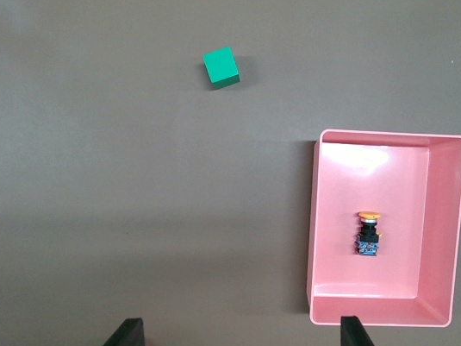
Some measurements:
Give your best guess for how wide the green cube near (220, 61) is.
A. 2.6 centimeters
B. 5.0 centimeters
B
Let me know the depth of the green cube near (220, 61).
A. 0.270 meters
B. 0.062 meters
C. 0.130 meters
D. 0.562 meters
D
